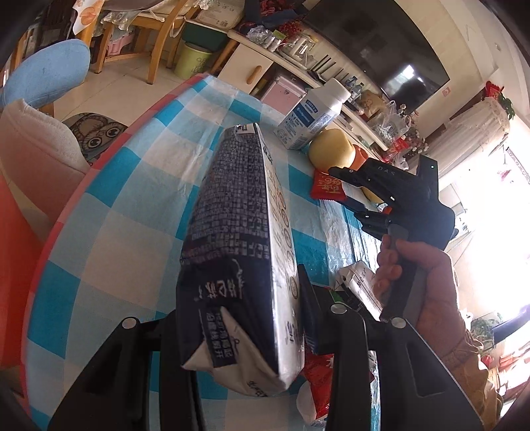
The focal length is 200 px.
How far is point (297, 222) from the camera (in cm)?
23.5
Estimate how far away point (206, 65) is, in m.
1.027
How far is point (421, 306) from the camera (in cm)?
13.3
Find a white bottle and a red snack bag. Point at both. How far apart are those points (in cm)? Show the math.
White bottle: pixel (321, 105), depth ~ 25.5 cm
Red snack bag: pixel (326, 187), depth ~ 28.3 cm
Gap across the image ~ 11.9 cm
Depth gap = 28.3 - 25.5 = 2.8 cm
Distance = sqrt(gap across the image**2 + depth gap**2) = sqrt(11.9**2 + 2.8**2) = 12.2 cm
